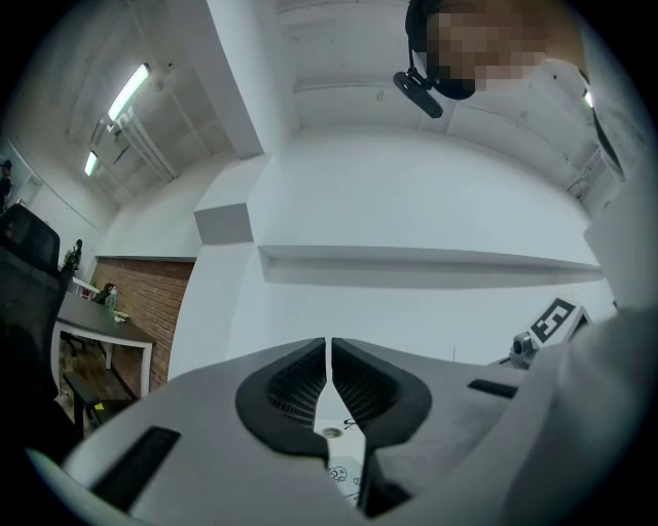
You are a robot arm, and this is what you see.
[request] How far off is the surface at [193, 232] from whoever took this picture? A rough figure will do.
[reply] 981mm
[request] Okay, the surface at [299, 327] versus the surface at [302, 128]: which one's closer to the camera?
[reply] the surface at [299, 327]
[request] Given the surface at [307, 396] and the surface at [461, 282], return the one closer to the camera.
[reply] the surface at [307, 396]
